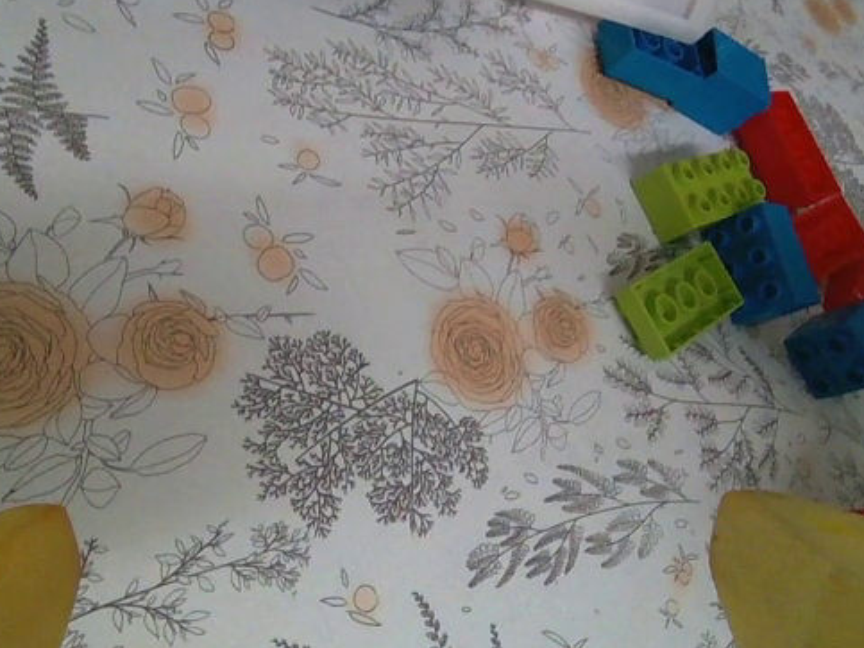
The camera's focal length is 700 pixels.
**Question:** Would shoving the green brick at (689, 294) leftward bring it closer to the middle of the picture?
**Answer:** yes

**Question:** Panning which way, right or left, would be a mistake if you want the blue lego at (757, 246) centred in the shot?
**Answer:** left

